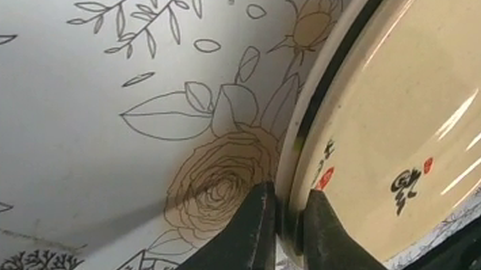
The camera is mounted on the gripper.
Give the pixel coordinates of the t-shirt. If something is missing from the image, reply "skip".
skip
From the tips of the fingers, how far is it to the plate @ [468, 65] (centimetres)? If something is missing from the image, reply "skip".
9.0
